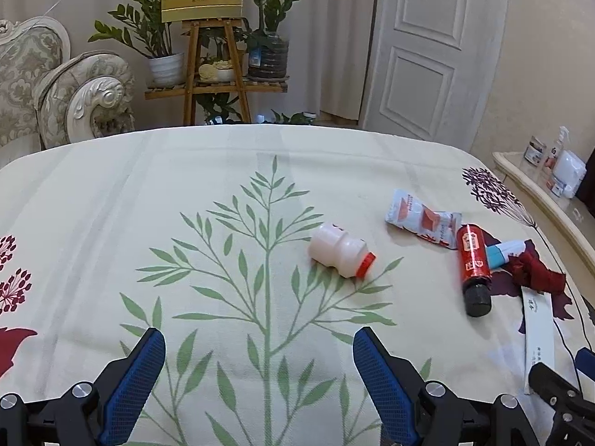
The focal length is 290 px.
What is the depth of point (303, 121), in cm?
114.5
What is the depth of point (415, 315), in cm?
15.3
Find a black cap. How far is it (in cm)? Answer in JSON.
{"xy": [478, 302], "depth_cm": 14.2}
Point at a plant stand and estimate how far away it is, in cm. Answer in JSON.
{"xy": [240, 86], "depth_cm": 95.8}
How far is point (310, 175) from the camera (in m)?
0.25
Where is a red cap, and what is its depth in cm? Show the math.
Pixel: (370, 257)
Edges: (357, 278), (372, 253)
Size in pixels = sqrt((372 - 357)^2 + (278 - 253)^2) = 29 px
True size ≈ 1.7 cm
Distance from the camera = focal length * true size / size in pixels = 290 * 1.7 / 29 = 17.0 cm
